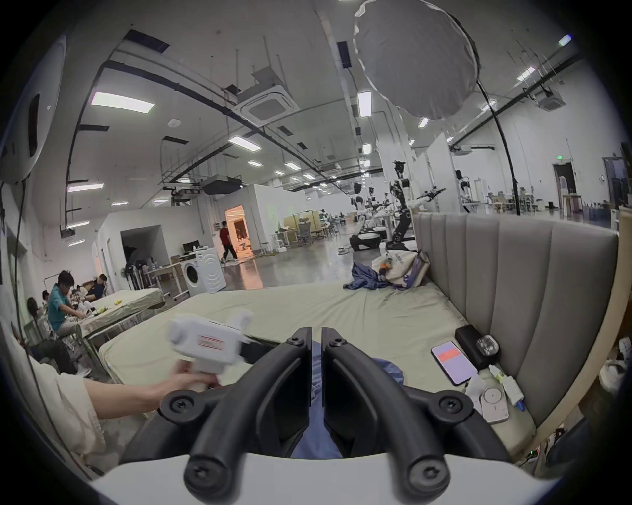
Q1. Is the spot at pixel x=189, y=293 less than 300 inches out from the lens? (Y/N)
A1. Y

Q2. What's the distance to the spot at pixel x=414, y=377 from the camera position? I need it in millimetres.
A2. 360 millimetres

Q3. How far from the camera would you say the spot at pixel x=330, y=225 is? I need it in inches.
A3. 287.7 inches

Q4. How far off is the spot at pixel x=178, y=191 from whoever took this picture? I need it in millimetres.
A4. 6188 millimetres

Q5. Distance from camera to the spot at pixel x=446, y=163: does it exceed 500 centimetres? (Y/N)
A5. N

